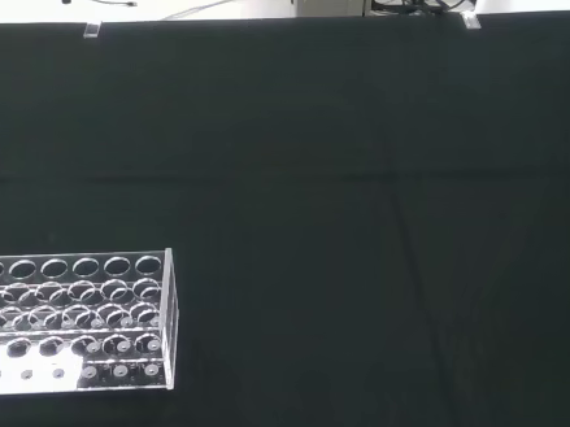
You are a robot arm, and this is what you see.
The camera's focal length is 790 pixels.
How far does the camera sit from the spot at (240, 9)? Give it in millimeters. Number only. 2624
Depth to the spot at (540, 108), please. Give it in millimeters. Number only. 912
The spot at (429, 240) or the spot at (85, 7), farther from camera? spot at (85, 7)
